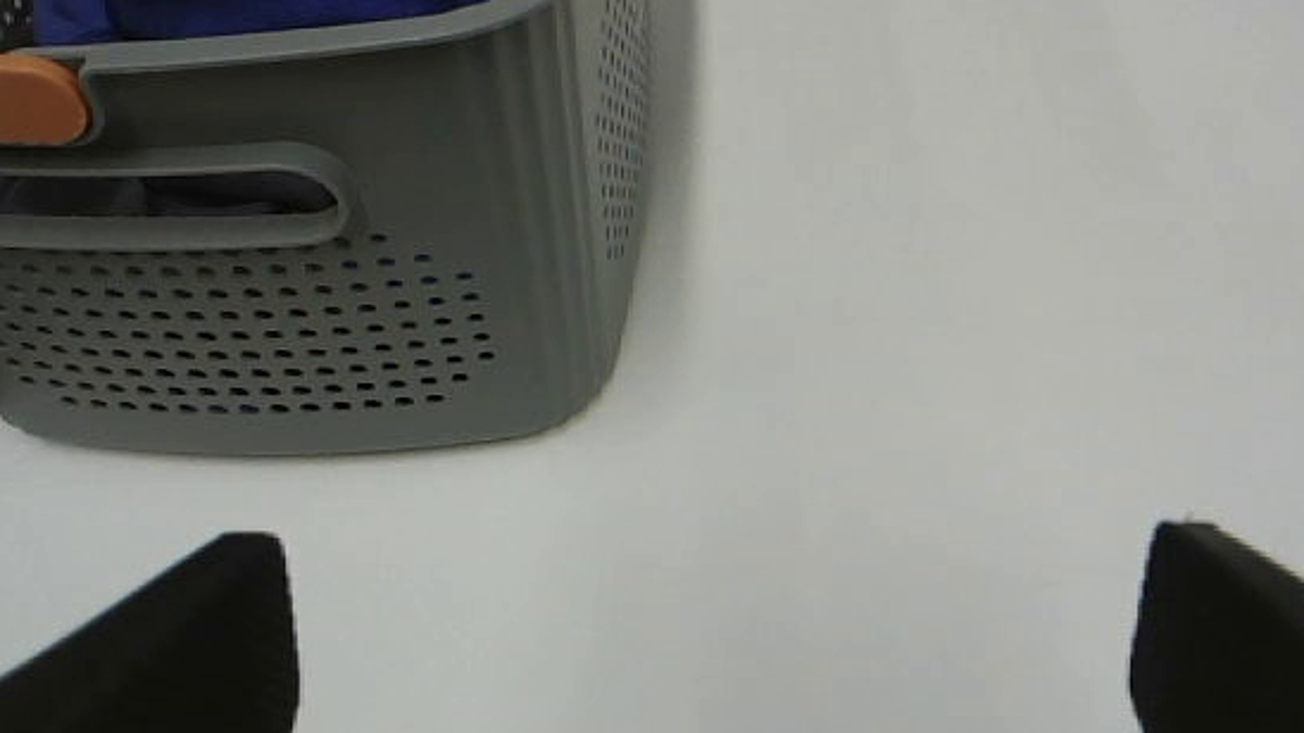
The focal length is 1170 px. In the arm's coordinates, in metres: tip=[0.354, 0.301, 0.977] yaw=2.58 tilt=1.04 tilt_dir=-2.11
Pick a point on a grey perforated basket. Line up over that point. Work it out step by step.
Grey perforated basket: pixel (412, 284)
Where the gripper would land: below the image
Error right in the image ≈ -0.091 m
Error up in the image ≈ 0.173 m
Image right, in the arm's axes = (cos(yaw), sin(yaw)) = (cos(2.58), sin(2.58)) = (-0.846, 0.533)
Image up, in the arm's axes = (-sin(yaw), cos(yaw)) = (-0.533, -0.846)
Move = error right × image right + error up × image up = -0.091 × (-0.846, 0.533) + 0.173 × (-0.533, -0.846) = (-0.015, -0.195) m
Goal = tip + move = (0.354, 0.301) + (-0.015, -0.195) = (0.339, 0.106) m
Length of the move = √((-0.015)² + (-0.195)²) = 0.196 m
Lined up already (within 0.02 m)? 0.196 ≥ 0.02, so no
